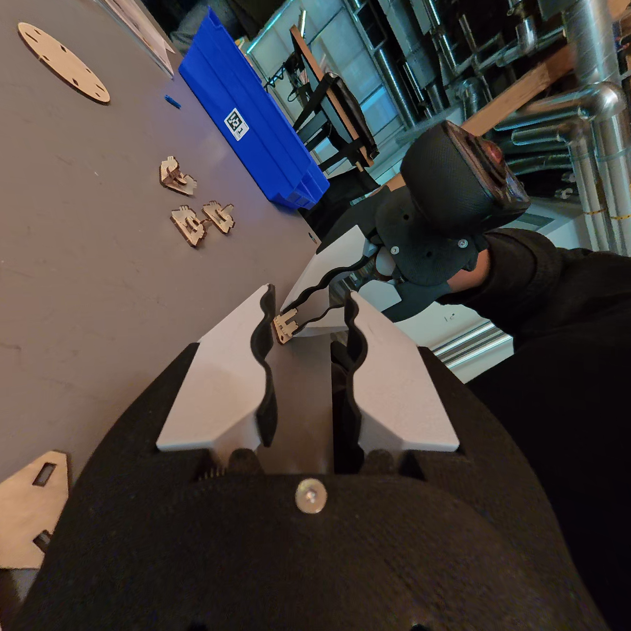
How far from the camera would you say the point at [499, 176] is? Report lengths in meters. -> I'd say 0.104 m.
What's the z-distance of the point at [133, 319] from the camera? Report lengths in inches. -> It's about 5.2 in away.
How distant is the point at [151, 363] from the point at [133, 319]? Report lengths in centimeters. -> Looks like 2.5 cm.
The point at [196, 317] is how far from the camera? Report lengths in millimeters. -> About 170 mm.
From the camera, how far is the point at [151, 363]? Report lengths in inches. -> 5.0 in, roughly.
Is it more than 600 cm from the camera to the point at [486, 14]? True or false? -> false
